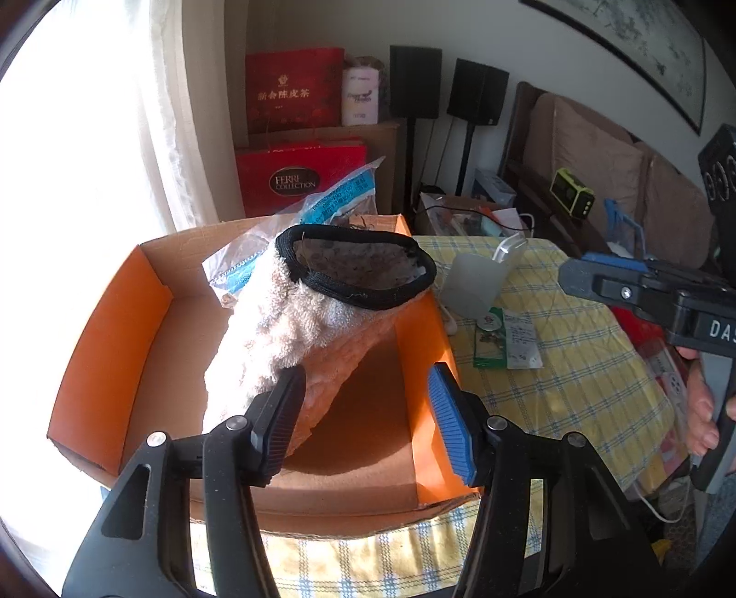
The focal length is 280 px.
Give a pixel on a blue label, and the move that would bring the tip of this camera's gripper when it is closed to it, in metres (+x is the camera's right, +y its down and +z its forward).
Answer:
(336, 202), offset (-0.016, -0.086, 0.018)

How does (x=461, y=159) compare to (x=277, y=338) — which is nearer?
(x=277, y=338)

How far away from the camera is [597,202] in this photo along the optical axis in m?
0.713

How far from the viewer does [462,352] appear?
26.4 centimetres

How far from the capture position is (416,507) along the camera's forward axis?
161mm

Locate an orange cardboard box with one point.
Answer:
(115,331)

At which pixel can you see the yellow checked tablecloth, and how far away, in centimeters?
[575, 368], 24.6 centimeters

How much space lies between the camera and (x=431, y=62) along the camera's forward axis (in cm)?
55.5

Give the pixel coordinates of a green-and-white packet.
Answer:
(506,338)

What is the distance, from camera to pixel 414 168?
3.288 ft

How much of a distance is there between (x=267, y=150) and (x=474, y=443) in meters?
0.631

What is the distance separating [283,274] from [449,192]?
110.6cm

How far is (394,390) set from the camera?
232 millimetres

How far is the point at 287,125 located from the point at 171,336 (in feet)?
1.754

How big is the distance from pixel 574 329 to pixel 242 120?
74.9 cm

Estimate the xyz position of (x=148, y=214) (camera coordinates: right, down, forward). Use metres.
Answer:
(-0.315, -0.119, 0.308)

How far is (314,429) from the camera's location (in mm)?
204

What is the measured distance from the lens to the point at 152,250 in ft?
0.810

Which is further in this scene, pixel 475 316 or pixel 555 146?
pixel 555 146

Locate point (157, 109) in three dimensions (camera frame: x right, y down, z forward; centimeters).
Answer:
(-25.0, -22.3, 21.2)

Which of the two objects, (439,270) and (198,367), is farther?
(439,270)

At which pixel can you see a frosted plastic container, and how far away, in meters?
(474, 285), 0.272 meters
